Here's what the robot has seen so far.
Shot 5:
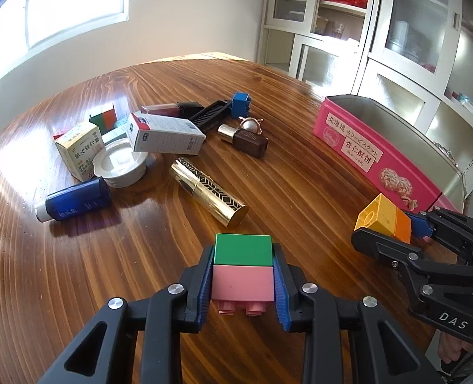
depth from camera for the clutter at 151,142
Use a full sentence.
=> Looking through the camera, the clutter at 151,142 is about 17.5 centimetres away.
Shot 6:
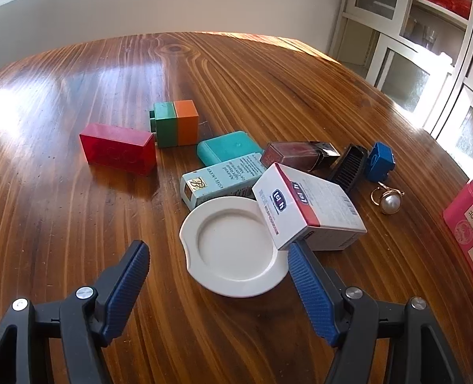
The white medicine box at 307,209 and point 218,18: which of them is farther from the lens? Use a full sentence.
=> In this photo, of the white medicine box at 307,209 and point 218,18, the more distant one is point 218,18.
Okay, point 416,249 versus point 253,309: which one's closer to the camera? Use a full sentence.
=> Between point 416,249 and point 253,309, the one closer to the camera is point 253,309.
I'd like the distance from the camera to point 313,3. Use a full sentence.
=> The distance from the camera to point 313,3 is 102.5 centimetres.
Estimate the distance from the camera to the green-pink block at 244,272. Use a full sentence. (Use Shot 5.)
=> From the lens, the green-pink block at 244,272 is about 9.8 centimetres away.
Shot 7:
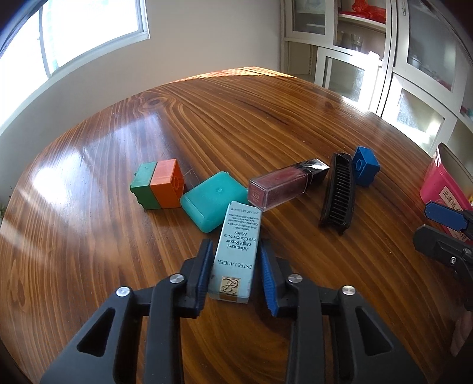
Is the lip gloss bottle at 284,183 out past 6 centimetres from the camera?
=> Yes.
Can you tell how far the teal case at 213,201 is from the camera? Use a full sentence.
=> Along the camera's viewing axis, the teal case at 213,201 is 13.9 centimetres out.
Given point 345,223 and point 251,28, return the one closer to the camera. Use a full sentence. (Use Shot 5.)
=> Measured from the camera, the closer of point 345,223 and point 251,28 is point 345,223.
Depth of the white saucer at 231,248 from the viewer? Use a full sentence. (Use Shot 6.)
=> The distance between the lens and the white saucer at 231,248 is 13.6 centimetres.
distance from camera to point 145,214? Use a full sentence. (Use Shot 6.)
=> Point 145,214 lies at roughly 16.2 centimetres from the camera.
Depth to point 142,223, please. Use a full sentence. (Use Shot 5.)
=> The picture puts point 142,223 at a depth of 15.8 centimetres.
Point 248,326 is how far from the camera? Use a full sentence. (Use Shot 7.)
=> Seen from the camera, point 248,326 lies at a depth of 9.4 centimetres.
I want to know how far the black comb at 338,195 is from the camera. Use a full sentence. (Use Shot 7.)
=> From the look of it, the black comb at 338,195 is 13.9 centimetres from the camera.
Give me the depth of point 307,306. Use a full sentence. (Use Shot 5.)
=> Point 307,306 sits 7.0 centimetres from the camera.
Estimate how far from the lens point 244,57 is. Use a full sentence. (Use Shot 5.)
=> From the lens, point 244,57 is about 133.1 centimetres away.
